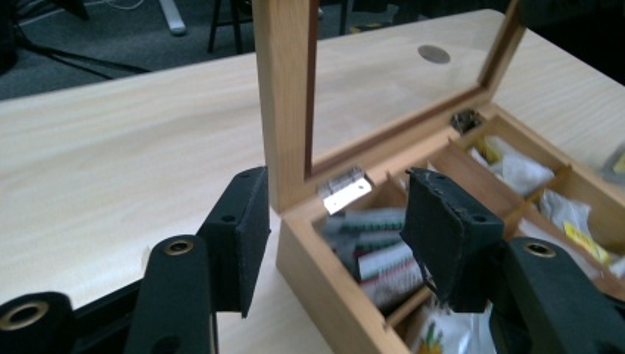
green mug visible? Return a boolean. False
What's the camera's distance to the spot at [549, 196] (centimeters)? 24.7 cm
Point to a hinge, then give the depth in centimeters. [344, 189], 20.6 cm
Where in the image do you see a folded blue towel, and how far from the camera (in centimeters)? I don't see any folded blue towel in this image.
